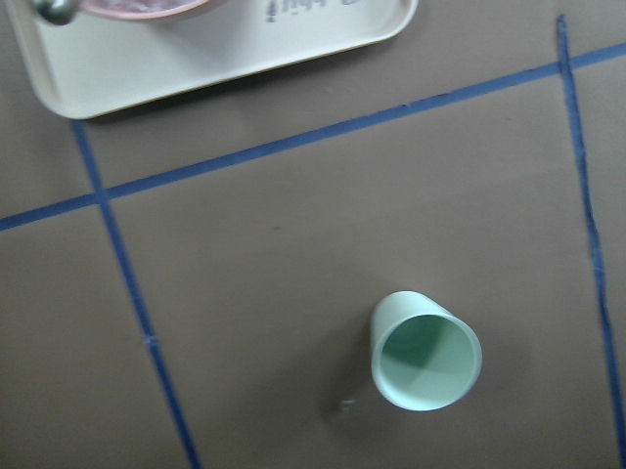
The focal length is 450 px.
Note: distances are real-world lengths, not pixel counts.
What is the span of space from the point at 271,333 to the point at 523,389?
24.1 centimetres

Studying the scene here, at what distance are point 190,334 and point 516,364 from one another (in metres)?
0.300

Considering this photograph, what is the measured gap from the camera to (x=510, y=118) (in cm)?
38.0

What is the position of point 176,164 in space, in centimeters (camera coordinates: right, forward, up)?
(-11.5, 38.1, 6.1)

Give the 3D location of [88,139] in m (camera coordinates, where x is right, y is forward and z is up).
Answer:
(-0.186, 0.376, 0.081)

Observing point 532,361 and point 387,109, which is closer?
point 387,109

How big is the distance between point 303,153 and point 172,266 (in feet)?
0.491

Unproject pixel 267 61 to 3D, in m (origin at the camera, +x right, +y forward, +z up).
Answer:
(-0.037, 0.364, 0.141)

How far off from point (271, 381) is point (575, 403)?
0.287 m

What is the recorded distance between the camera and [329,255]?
39.7 cm

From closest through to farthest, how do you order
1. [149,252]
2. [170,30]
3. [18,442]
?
[170,30]
[149,252]
[18,442]

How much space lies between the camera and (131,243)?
392 mm

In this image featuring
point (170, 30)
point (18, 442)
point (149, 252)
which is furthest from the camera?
point (18, 442)

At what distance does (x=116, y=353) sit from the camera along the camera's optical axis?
0.410 meters

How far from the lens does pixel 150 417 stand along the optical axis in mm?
422

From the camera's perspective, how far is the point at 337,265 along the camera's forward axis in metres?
0.399

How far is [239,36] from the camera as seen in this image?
1.183ft

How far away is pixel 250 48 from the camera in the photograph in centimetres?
36.2

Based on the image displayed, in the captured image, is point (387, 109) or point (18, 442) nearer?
point (387, 109)

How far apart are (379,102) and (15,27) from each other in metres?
0.296

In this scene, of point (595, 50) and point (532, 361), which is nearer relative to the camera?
point (595, 50)

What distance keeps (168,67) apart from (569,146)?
338 millimetres

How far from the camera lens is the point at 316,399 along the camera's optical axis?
1.383 feet
